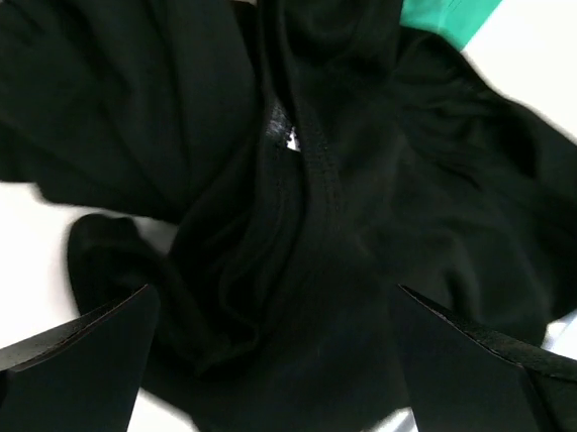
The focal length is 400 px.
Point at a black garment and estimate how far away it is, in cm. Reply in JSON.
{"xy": [427, 184], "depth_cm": 18.3}
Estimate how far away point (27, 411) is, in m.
0.07
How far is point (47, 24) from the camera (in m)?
0.14
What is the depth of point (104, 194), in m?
0.17
